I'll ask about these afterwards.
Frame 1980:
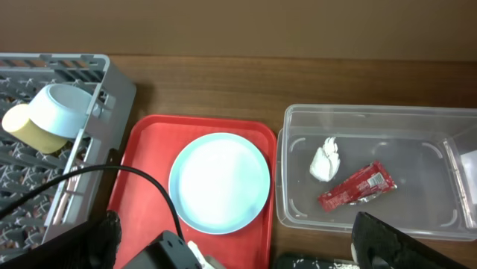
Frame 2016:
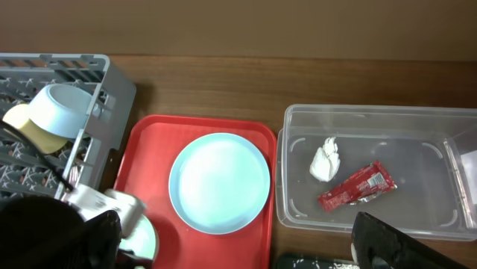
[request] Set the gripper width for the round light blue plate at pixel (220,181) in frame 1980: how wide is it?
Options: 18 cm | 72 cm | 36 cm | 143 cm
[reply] 18 cm
